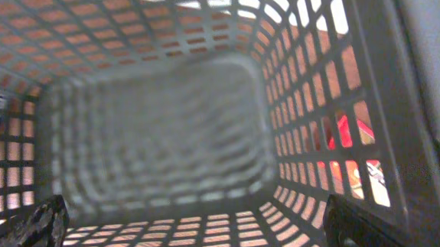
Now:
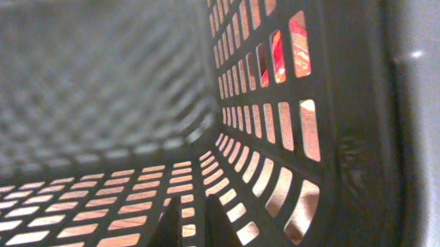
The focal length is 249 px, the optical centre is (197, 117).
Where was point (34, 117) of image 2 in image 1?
[120, 150]
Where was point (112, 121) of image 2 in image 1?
[182, 169]
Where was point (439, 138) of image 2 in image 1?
out of view
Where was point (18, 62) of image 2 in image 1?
[121, 105]
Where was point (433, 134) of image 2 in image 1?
out of view
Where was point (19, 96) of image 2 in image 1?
[114, 132]
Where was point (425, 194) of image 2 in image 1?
out of view
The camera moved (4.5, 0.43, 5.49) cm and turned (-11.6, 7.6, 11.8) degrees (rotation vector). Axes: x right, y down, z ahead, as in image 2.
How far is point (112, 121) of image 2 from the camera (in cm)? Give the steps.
Match in image 1: (182, 169)
Lens distortion: small
Without the rotation = (182, 169) rotated by (11.6, -7.6, -11.8) degrees = (155, 124)
Shift in x = 155 − 112 = 43 px
Pixels from centre = 155 − 197 = -42 px
Depth = (focal length × move right − pixels from centre × move ahead) / shift = (249 × 4.5 − (-42) × 5.49) / 43 = (1120.5 − (-230.58)) / 43 = 1351.08 / 43 = 31.4 cm
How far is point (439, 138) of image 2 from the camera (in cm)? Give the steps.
Match in image 1: out of view, so can't triangulate
Depth ≈ 6.0 cm
